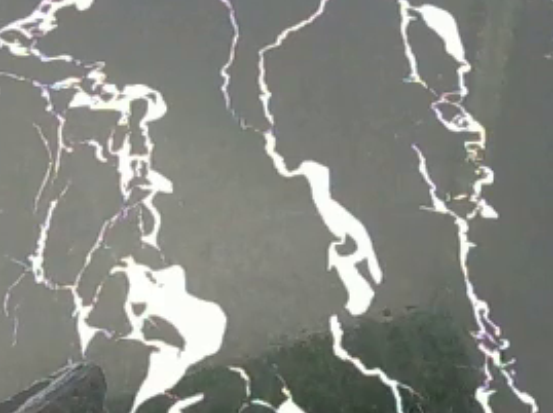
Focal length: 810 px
1. How far away does point 42,340 sit from the point where this was shot, in cm? Format: JSON
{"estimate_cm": 22.4}
2. How far away does point 356,329 sit from the point where this was shot, in cm? Format: JSON
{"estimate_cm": 21.6}
3. How far away does point 329,130 sit from the point where this was shot, in cm? Format: JSON
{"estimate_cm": 25.2}
4. How far away does point 188,385 sit from the point where this was shot, in cm? Format: JSON
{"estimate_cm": 21.3}
5. How far away does point 38,111 sit from the point where this was shot, in cm? Format: JSON
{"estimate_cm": 26.8}
6. How far away does point 99,70 sit from the point where this was shot, in cm? Format: JSON
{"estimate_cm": 27.4}
